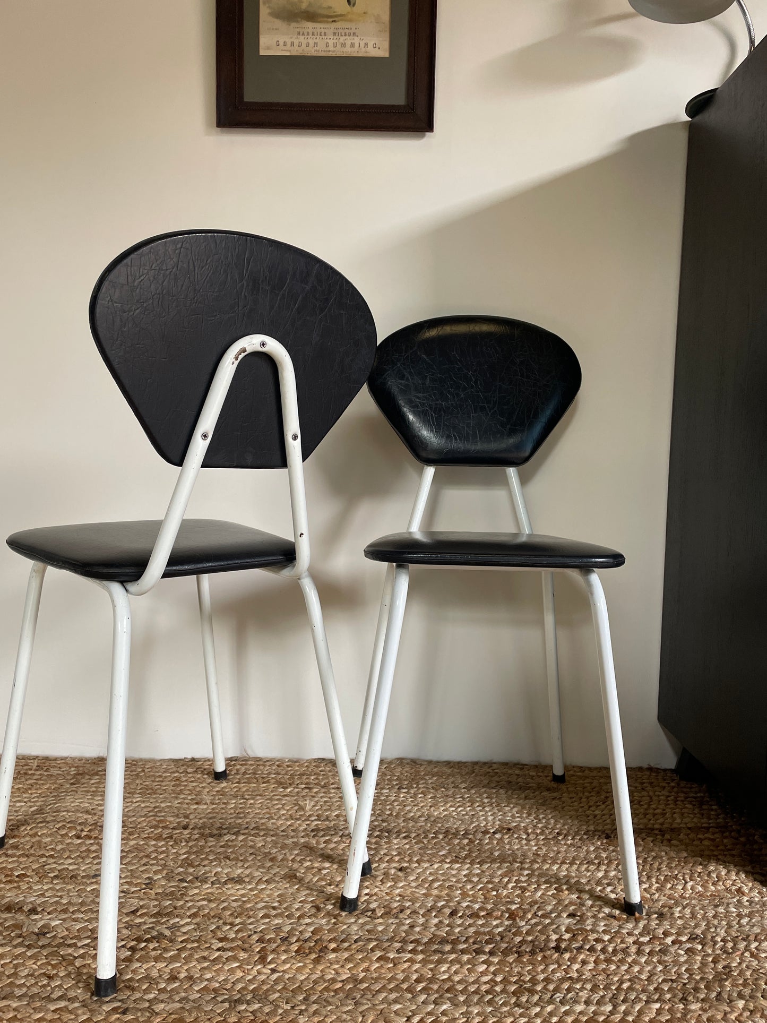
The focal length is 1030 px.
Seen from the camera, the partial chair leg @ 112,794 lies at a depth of 1.09m.
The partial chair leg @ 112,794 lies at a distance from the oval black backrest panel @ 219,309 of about 0.53m.
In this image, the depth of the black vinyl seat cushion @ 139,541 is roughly 1.23m.
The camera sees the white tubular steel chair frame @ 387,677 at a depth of 1.24m.
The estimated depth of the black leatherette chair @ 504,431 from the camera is 1.57m.
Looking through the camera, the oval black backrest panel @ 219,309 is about 1.10m away.
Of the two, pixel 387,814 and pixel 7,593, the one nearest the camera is pixel 387,814.
